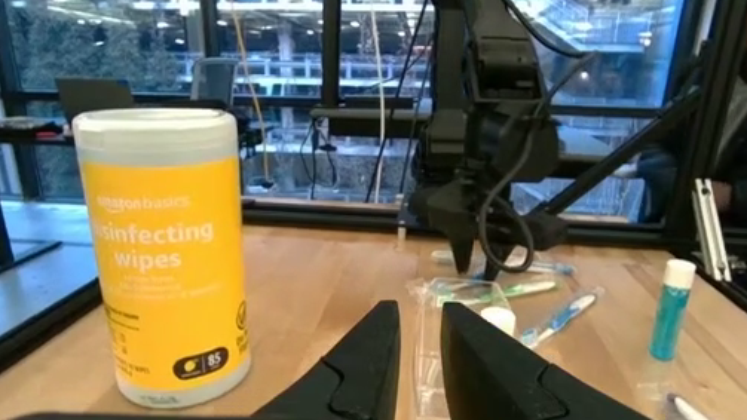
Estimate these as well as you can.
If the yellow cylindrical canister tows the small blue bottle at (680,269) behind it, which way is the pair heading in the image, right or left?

left

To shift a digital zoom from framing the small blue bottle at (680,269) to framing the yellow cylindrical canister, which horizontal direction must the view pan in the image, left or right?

left

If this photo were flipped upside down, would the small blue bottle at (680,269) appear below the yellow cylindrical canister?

no

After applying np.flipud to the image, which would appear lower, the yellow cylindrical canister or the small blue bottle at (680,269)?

the yellow cylindrical canister

